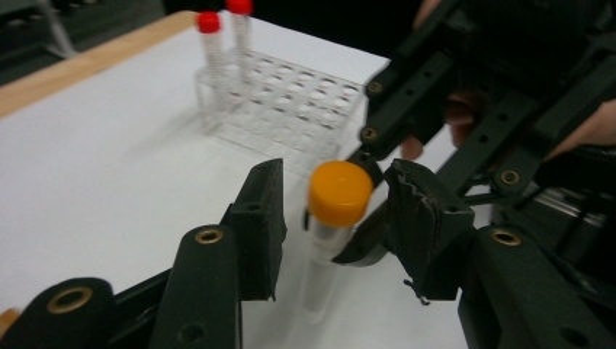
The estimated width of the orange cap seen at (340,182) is 19 mm.
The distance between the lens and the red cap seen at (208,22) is 261 mm.
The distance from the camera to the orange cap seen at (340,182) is 105 mm.
